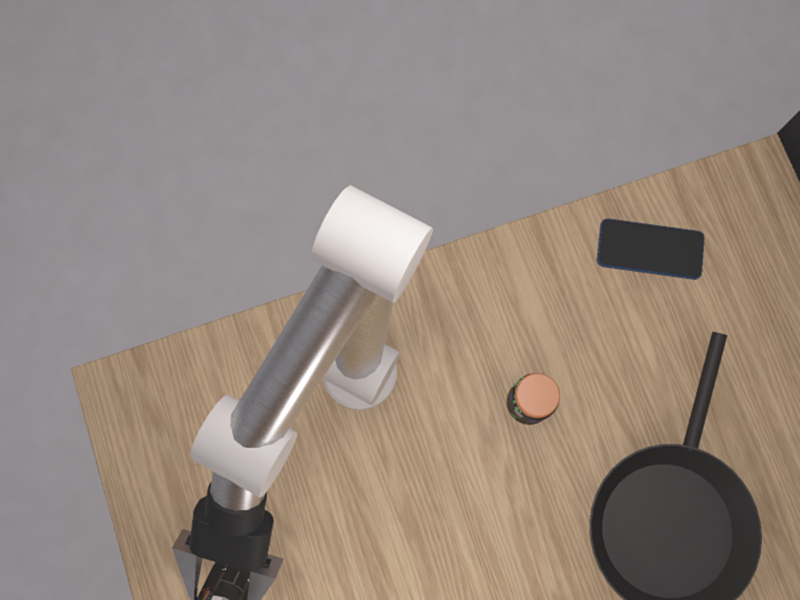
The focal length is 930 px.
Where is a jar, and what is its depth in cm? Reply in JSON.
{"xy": [533, 398], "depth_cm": 128.4}
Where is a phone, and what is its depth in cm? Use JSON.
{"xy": [650, 249], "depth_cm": 142.4}
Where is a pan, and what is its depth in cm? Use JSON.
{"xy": [677, 516], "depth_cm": 134.1}
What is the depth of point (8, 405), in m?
2.178
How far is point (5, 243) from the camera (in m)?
2.264
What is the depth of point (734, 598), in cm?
127.8
